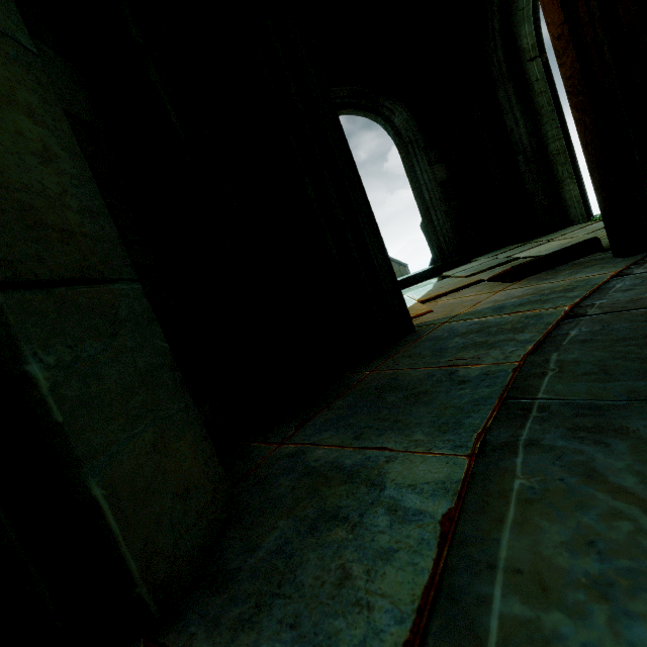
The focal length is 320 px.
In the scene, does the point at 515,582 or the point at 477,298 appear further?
the point at 477,298

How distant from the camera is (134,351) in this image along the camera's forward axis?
1038 mm

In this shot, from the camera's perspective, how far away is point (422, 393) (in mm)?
1551

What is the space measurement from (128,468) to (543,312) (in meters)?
2.26

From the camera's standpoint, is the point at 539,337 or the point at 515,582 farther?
the point at 539,337

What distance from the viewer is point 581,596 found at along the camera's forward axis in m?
0.54

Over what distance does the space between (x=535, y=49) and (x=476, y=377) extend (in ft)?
23.7

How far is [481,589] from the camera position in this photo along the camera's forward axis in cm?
61

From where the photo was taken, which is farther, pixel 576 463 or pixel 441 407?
pixel 441 407

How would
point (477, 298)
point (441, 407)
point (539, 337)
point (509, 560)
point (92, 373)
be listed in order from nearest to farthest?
1. point (509, 560)
2. point (92, 373)
3. point (441, 407)
4. point (539, 337)
5. point (477, 298)

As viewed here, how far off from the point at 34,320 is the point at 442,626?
107 cm

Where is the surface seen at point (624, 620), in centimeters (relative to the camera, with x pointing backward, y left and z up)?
(-50, -46, -46)

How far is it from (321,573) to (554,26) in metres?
3.69

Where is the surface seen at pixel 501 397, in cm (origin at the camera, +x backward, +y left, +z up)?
(-125, -69, -29)

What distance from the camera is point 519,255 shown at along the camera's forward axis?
5.04 metres

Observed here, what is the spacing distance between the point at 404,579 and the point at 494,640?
7.6 inches

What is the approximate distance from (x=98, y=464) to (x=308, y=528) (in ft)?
1.95

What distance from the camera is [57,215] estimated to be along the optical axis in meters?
0.94

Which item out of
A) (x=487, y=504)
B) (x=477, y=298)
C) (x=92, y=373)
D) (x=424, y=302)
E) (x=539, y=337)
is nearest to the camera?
(x=487, y=504)

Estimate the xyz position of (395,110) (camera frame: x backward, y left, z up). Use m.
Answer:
(-7.61, -1.70, 5.01)

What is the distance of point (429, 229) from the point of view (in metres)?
8.19

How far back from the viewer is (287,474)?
1.30 m

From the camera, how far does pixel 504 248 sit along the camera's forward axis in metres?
6.55
